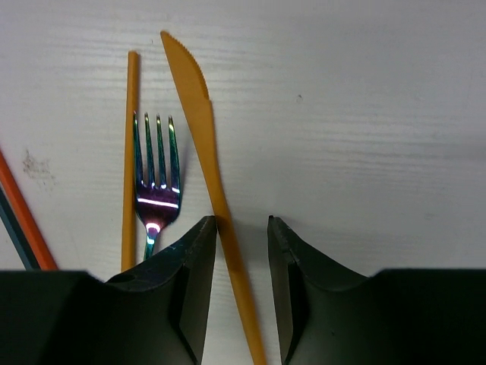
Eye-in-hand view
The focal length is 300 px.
(1) Right or left: which way to slide the gripper toward the yellow-orange knife at (190, 81)?
Solution: left
(2) how far ahead along the gripper direction is the yellow-orange knife at (190, 81)
A rough figure will do. Spell it out.
Solution: two inches
